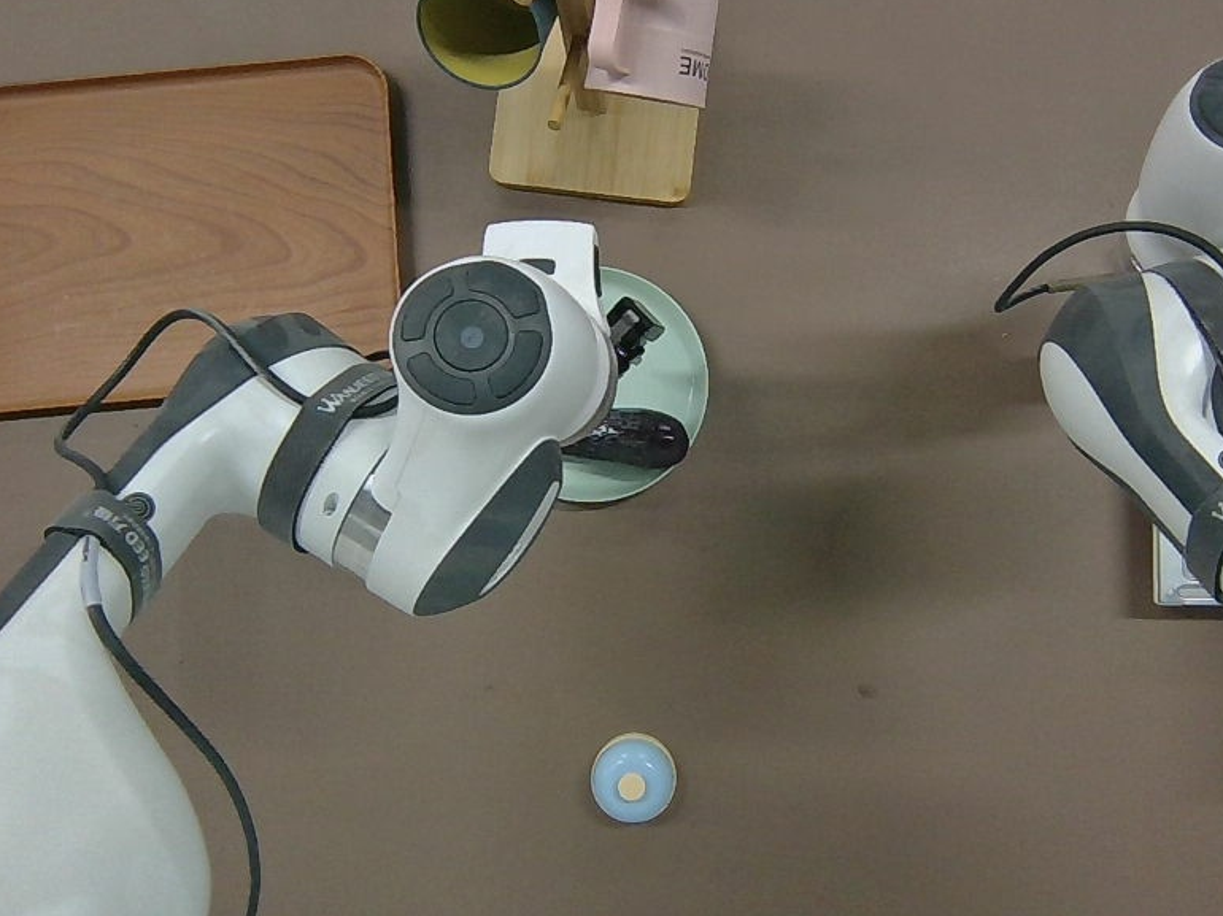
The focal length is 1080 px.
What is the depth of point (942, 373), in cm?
85.5
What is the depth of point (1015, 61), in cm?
88.2
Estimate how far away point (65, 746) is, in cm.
38.2
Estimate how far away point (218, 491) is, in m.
0.499
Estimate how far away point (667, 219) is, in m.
0.873
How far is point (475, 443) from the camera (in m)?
0.483
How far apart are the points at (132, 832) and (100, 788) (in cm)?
1.9
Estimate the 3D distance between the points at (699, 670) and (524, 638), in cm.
13.8
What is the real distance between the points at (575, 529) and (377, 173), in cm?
32.6
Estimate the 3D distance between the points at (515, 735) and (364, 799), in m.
0.124
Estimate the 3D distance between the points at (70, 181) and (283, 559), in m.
0.352
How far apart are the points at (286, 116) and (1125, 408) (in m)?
0.683
